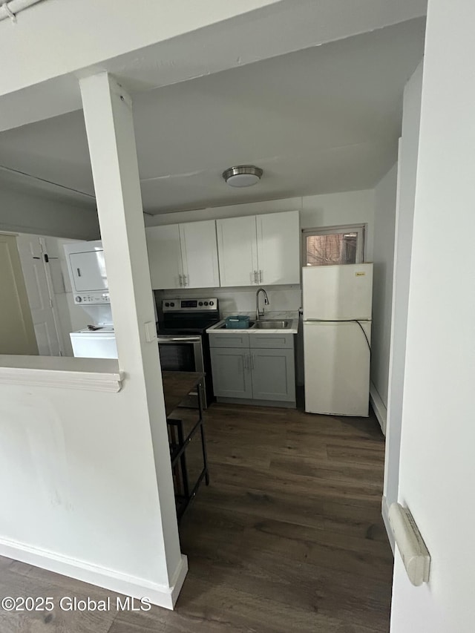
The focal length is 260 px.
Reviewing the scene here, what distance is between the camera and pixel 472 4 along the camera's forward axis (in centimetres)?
37

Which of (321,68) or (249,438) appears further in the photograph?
(249,438)

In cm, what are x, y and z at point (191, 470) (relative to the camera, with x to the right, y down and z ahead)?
(-36, 123, 210)

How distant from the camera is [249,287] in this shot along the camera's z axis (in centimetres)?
343

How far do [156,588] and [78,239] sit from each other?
128 inches

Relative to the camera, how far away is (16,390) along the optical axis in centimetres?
128

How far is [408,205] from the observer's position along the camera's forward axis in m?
1.31

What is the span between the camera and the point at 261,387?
2967 mm

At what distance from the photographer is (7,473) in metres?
1.44

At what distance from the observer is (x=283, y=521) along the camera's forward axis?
165 cm

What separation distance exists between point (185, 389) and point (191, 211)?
8.46 feet

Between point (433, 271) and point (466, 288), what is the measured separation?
10 centimetres

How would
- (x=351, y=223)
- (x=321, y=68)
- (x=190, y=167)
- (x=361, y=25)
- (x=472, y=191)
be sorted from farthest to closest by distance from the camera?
(x=351, y=223) → (x=190, y=167) → (x=321, y=68) → (x=361, y=25) → (x=472, y=191)

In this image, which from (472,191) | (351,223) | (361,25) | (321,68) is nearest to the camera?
(472,191)

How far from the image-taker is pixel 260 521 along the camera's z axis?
1663 mm

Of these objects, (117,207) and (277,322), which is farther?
(277,322)

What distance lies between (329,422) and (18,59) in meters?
3.11

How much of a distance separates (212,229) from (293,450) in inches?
96.7

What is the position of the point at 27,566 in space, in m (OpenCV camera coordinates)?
(-1.19, 1.42, 1.49)

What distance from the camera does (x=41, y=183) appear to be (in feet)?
7.45

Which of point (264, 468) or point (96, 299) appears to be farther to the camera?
point (96, 299)

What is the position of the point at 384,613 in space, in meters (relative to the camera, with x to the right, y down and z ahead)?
(0.66, 1.35, 1.19)

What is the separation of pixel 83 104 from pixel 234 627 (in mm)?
2218
